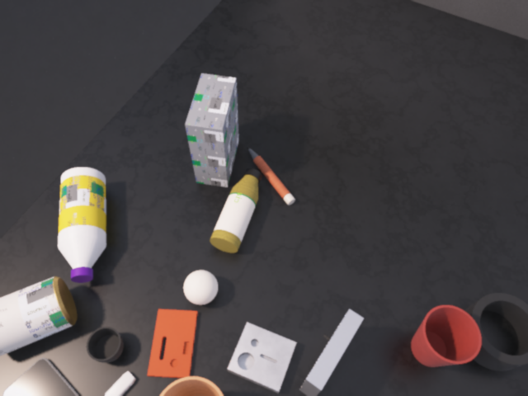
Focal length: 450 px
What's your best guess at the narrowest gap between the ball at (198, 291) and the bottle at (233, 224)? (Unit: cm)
5
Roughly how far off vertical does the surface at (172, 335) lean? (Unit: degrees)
90
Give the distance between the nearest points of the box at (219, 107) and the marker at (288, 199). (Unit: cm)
2
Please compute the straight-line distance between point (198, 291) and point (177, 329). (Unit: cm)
7
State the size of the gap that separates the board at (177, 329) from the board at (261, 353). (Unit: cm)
5
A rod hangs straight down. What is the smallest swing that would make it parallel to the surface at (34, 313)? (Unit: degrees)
65
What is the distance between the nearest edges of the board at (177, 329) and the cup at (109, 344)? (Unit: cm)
4
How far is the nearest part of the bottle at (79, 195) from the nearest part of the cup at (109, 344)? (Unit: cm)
8
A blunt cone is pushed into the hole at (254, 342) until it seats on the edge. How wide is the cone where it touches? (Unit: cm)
1
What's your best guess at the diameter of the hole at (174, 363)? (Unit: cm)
1
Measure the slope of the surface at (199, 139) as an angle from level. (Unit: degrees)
90
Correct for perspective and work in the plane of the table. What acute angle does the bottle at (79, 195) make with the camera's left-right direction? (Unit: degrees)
79
